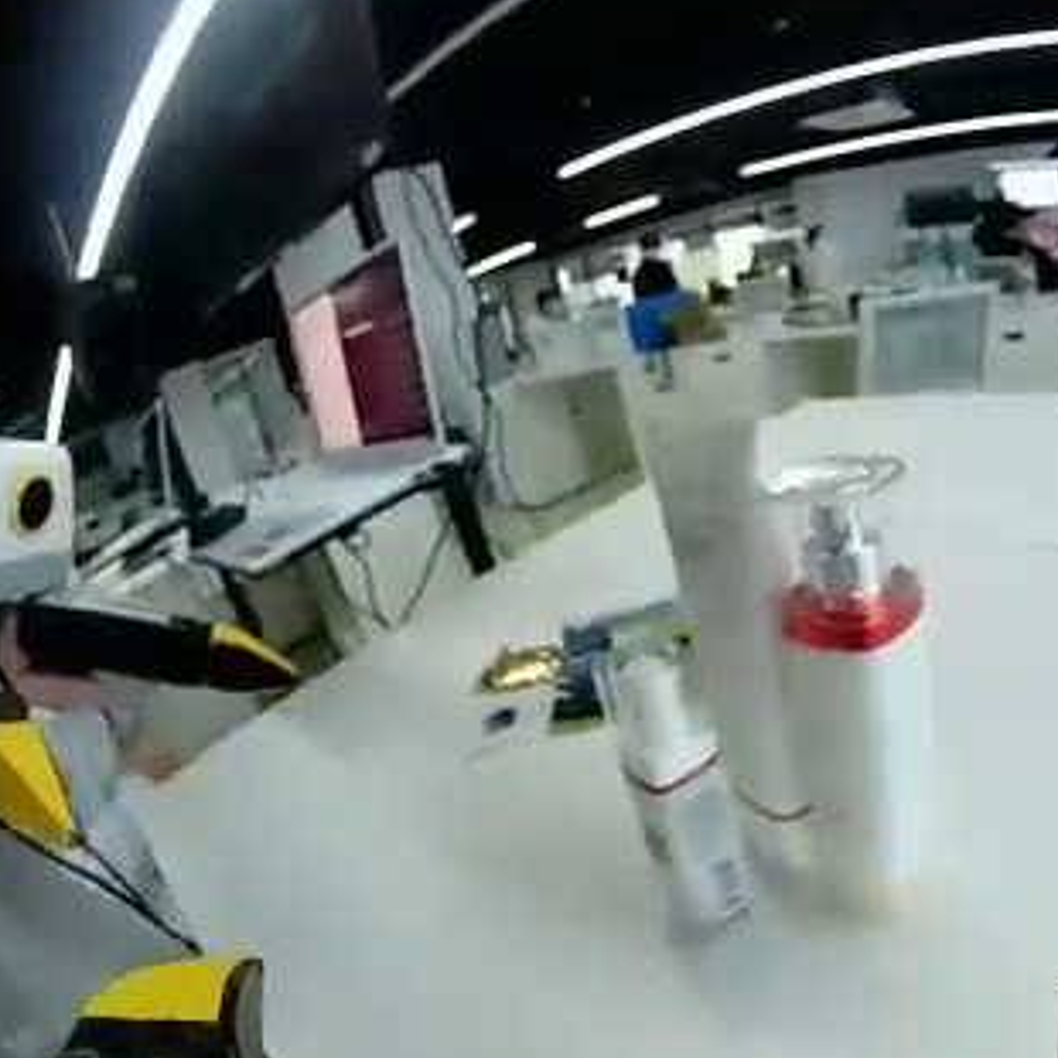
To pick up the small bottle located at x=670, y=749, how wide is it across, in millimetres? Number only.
32
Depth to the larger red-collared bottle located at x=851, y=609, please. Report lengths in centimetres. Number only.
20.1
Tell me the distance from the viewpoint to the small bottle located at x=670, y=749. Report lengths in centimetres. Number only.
22.6
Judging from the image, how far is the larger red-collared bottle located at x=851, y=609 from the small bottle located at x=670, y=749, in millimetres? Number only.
71
